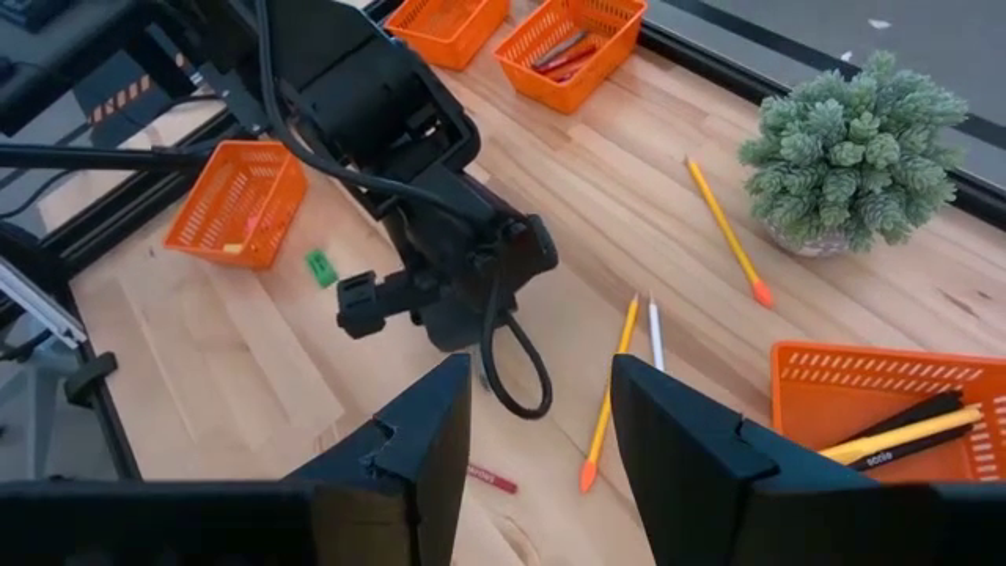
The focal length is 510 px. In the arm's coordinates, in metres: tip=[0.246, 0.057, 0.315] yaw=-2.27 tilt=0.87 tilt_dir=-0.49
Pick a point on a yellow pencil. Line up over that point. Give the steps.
Yellow pencil: at (588, 472)
Where the gripper would land: (617, 502)
Gap right in the image ~ -0.019 m
Gap up in the image ~ 0.022 m
Image right, in the arm's axes = (cos(yaw), sin(yaw)) = (cos(-2.27), sin(-2.27)) = (-0.644, -0.765)
Image up, in the arm's axes = (-sin(yaw), cos(yaw)) = (0.765, -0.644)
Move = gap right * image right + gap up * image up = -0.019 * (-0.644, -0.765) + 0.022 * (0.765, -0.644) = (0.029, 0.000) m
New position = tip + move = (0.246, 0.057) + (0.029, 0.000) = (0.275, 0.057) m
Distance to move = sqrt(0.029**2 + 0.000**2) = 0.029 m
Lined up already (within 0.02 m)? 0.029 >= 0.02, so no
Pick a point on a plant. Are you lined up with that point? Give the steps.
Plant: at (846, 154)
Where the gripper would land: (617, 502)
Gap right in the image ~ 0.182 m
Gap up in the image ~ 0.206 m
Image right, in the arm's axes = (cos(yaw), sin(yaw)) = (cos(-2.27), sin(-2.27)) = (-0.644, -0.765)
Image up, in the arm's axes = (-sin(yaw), cos(yaw)) = (0.765, -0.644)
Move = gap right * image right + gap up * image up = 0.182 * (-0.644, -0.765) + 0.206 * (0.765, -0.644) = (0.040, -0.272) m
New position = tip + move = (0.246, 0.057) + (0.040, -0.272) = (0.286, -0.215) m
Distance to move = sqrt(0.040**2 + (-0.272)**2) = 0.275 m
Lined up (within 0.02 m)? 0.275 >= 0.02, so no
